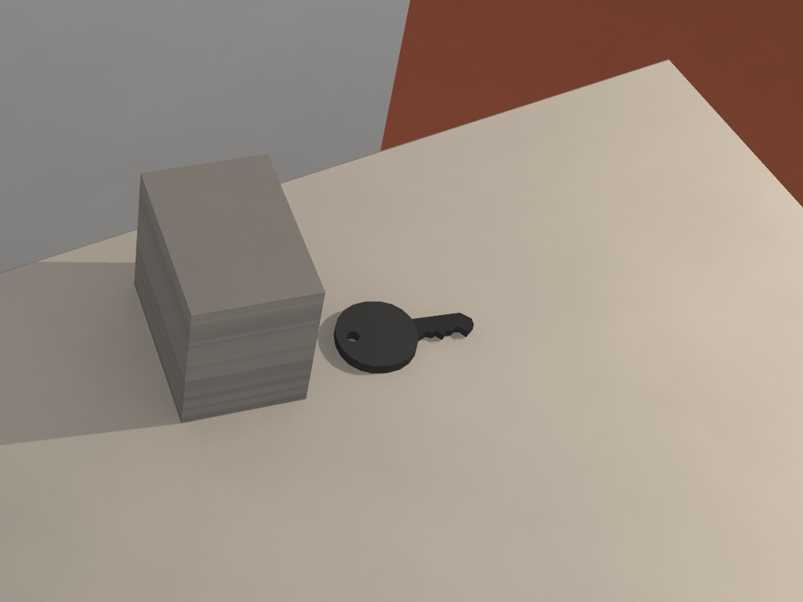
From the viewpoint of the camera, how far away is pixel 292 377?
0.54 m

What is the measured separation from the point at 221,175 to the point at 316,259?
0.06m

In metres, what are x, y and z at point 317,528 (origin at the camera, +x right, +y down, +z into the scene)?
(-0.024, 0.065, 0.525)

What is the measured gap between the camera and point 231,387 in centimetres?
53.6

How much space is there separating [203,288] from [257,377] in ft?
0.13

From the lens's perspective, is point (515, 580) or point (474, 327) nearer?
point (515, 580)

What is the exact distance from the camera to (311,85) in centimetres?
86.7

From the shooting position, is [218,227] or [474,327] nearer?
[218,227]

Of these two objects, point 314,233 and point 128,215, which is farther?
point 128,215

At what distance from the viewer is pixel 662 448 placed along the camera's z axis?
22.12 inches

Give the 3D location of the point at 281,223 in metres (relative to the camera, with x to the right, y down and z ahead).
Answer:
(-0.035, -0.023, 0.531)

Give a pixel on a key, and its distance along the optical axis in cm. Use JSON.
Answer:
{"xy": [389, 335], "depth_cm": 57.0}

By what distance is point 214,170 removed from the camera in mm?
540

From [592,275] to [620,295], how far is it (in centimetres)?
1.2

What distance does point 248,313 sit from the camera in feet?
1.68

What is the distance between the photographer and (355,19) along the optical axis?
0.85m

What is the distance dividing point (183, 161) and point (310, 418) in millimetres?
333

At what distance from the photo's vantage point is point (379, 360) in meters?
0.56
